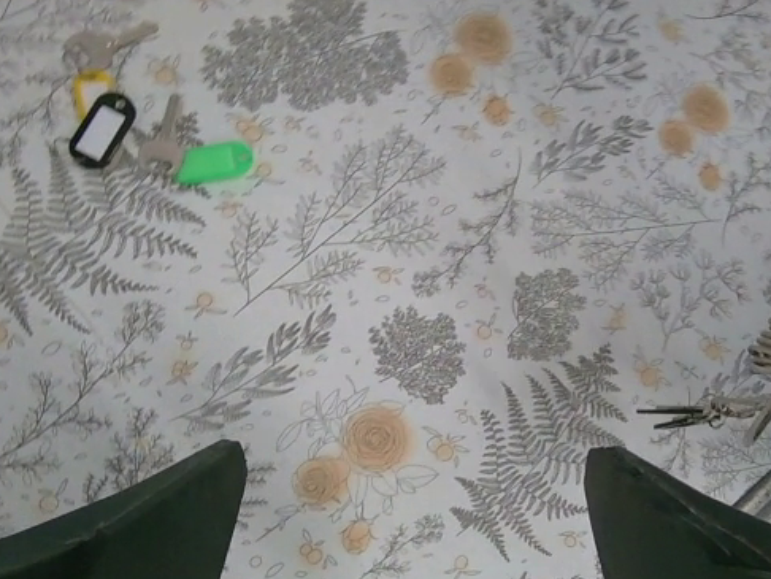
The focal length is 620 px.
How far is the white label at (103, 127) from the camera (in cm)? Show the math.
True span ≈ 3.0 cm
Edges: (86, 155), (114, 111)
Span in pixels = sqrt((114 - 86)^2 + (155 - 111)^2) = 52 px
Distance = focal length * true span / span in pixels = 620 * 3.0 / 52 = 35.8 cm
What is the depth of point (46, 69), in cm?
34.7
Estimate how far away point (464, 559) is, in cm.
37.0
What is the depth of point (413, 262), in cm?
38.9
